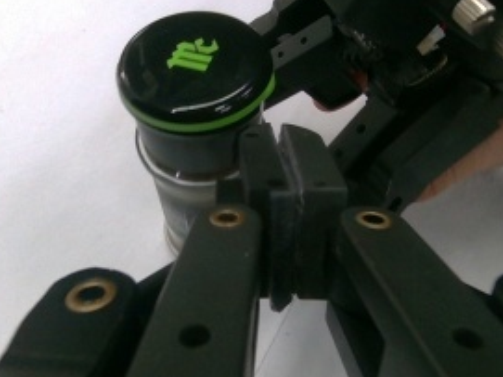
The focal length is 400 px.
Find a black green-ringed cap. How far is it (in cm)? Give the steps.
Pixel: (193, 69)
Opposite edges: (120, 85), (270, 60)
Apparent size = sqrt((270 - 120)^2 + (85 - 60)^2) = 152 px
True size ≈ 4.0 cm
Depth = focal length * true size / apparent size = 400 * 4.0 / 152 = 10.5 cm
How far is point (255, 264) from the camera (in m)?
0.069
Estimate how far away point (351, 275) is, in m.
0.076
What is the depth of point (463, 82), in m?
0.106
